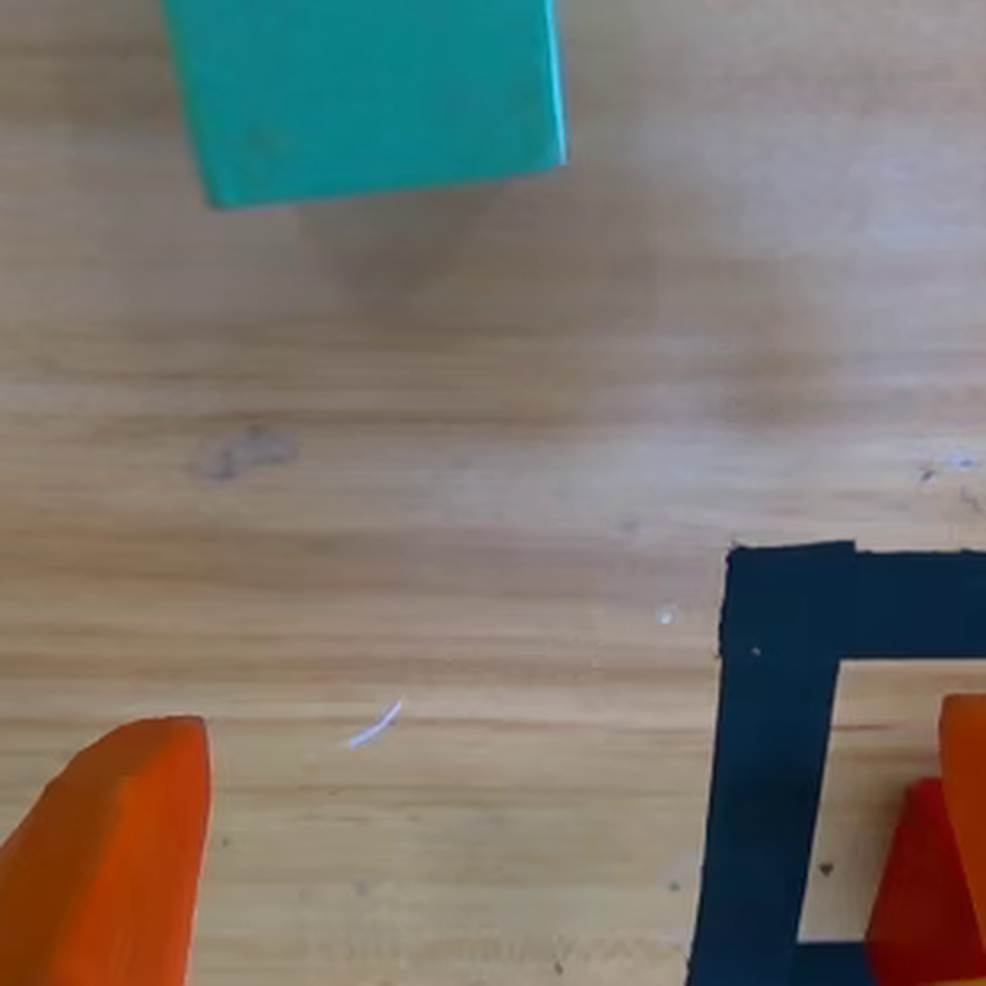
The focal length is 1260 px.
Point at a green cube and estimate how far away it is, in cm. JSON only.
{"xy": [351, 46], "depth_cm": 12.9}
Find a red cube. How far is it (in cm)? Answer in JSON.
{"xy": [923, 908], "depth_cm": 21.6}
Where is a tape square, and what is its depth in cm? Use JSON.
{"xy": [774, 774], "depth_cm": 22.3}
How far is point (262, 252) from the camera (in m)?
0.178
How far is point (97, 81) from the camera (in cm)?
16.7
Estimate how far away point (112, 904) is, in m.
0.109
